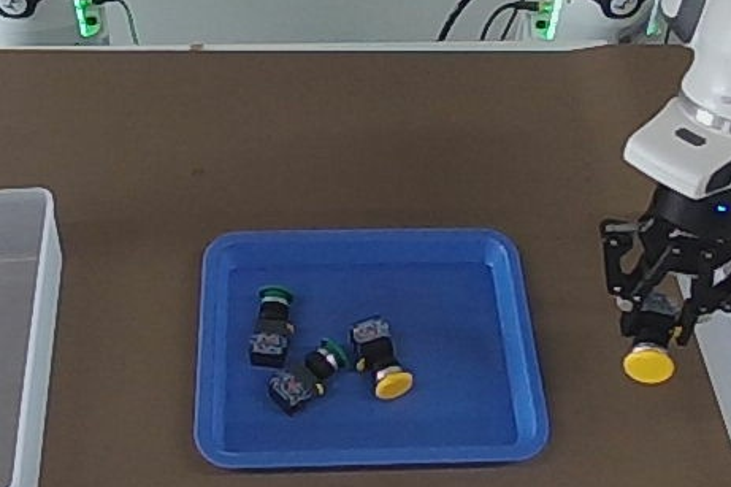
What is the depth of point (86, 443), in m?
0.924
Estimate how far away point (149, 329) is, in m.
0.997
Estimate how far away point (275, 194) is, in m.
1.105
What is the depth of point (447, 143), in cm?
116.2
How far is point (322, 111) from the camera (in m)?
1.183
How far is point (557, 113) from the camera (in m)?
1.190
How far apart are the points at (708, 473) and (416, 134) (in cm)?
49.7
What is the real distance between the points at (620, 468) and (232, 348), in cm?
39.4
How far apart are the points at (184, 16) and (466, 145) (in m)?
1.039
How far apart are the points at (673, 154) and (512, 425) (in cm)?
36.5
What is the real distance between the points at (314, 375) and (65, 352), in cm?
25.5
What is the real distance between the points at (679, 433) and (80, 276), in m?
0.630
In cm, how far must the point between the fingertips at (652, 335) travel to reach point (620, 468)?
16.1
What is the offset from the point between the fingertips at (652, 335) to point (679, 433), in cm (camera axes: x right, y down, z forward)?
6.3, 10.7, 11.1
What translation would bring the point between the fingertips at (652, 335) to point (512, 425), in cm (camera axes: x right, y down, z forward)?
-9.9, 9.8, 10.7
